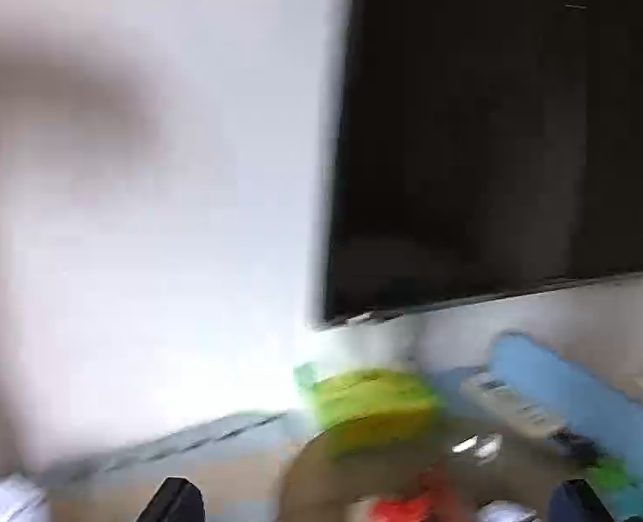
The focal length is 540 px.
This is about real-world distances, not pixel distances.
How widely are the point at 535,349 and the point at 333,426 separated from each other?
0.30 metres

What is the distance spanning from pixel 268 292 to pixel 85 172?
0.21m

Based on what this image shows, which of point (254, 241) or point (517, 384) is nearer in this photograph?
point (254, 241)

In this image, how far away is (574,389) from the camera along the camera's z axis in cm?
54.7

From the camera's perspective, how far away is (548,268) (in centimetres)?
53.5

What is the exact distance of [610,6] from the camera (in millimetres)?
463

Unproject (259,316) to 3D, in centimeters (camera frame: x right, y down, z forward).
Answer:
(-5.9, 5.3, 51.0)

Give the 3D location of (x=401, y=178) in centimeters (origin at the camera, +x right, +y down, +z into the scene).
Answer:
(6.1, -6.5, 41.0)

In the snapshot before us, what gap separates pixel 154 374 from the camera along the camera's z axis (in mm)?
476

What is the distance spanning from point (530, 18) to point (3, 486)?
58.2cm

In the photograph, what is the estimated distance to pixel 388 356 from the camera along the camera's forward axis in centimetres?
54.8

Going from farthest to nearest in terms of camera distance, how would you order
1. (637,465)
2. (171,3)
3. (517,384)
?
(517,384)
(637,465)
(171,3)

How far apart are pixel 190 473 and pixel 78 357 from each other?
150 mm

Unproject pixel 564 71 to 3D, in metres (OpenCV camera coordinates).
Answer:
(0.226, -0.191, 0.457)

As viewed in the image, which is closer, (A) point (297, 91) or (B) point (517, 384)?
(A) point (297, 91)

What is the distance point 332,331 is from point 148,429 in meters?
0.21

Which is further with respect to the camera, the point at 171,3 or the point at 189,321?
the point at 189,321

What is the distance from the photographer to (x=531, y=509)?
381mm

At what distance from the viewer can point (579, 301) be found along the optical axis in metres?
0.75

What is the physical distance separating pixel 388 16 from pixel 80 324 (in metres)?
0.34

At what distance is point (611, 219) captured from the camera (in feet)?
1.86

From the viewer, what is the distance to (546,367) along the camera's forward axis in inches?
22.98

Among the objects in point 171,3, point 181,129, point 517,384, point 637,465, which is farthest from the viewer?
point 517,384
